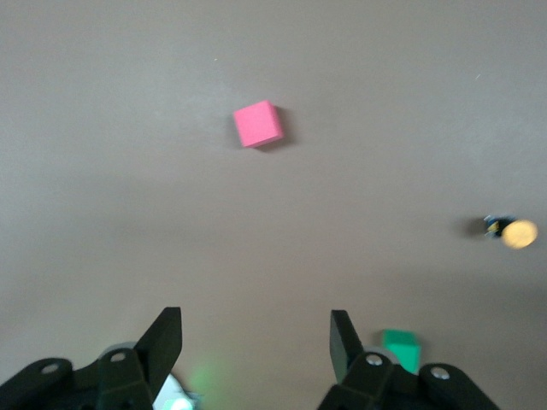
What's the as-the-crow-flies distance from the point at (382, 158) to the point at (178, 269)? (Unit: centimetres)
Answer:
44.1 cm
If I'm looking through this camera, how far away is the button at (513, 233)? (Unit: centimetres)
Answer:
46.0 cm
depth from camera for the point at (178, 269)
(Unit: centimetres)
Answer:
66.3 cm
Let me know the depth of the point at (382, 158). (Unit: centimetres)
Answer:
55.7 cm
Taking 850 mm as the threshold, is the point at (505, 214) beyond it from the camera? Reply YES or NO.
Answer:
NO
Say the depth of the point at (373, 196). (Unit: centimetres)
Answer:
57.0 cm
